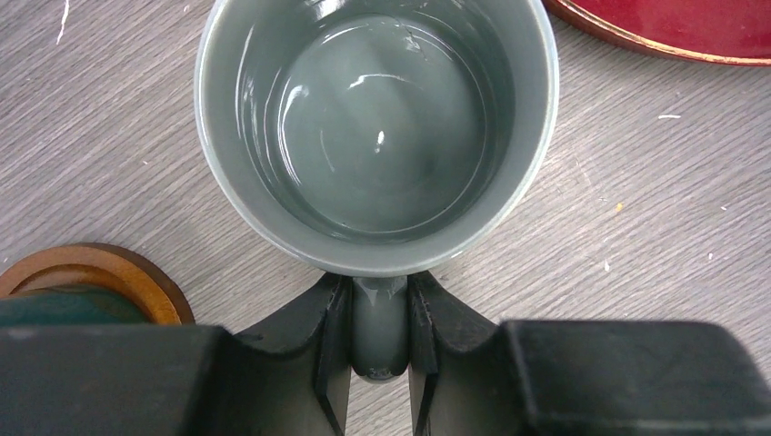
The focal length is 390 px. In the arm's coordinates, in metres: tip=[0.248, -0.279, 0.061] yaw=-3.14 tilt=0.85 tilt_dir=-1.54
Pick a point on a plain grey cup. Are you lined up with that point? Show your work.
Plain grey cup: pixel (375, 102)
Where the gripper would land, going straight down: (378, 267)
Offset right in the image ≈ -0.001 m
Offset up in the image ≈ 0.057 m
Image right, in the arm's axes = (cos(yaw), sin(yaw)) = (cos(-3.14), sin(-3.14)) = (-1.000, -0.002)
Image up, in the arm's axes = (-sin(yaw), cos(yaw)) = (0.002, -1.000)
Move = offset right · image right + offset up · image up = -0.001 · (-1.000, -0.002) + 0.057 · (0.002, -1.000) = (0.001, -0.057) m
New position = tip + move = (0.248, -0.279) + (0.001, -0.057) = (0.249, -0.336) m
Length of the move = √(0.001² + (-0.057)²) = 0.057 m
Lined up (within 0.02 m)? 0.057 ≥ 0.02, so no
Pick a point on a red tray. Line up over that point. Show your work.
Red tray: pixel (707, 31)
Where the gripper would land, going straight down: (378, 267)
Offset right in the image ≈ 0.148 m
Offset up in the image ≈ 0.104 m
Image right, in the arm's axes = (cos(yaw), sin(yaw)) = (cos(-3.14), sin(-3.14)) = (-1.000, -0.002)
Image up, in the arm's axes = (-sin(yaw), cos(yaw)) = (0.002, -1.000)
Move = offset right · image right + offset up · image up = 0.148 · (-1.000, -0.002) + 0.104 · (0.002, -1.000) = (-0.148, -0.104) m
New position = tip + move = (0.248, -0.279) + (-0.148, -0.104) = (0.100, -0.383) m
Length of the move = √((-0.148)² + (-0.104)²) = 0.181 m
Already lined up (within 0.02 m)? 0.181 ≥ 0.02, so no
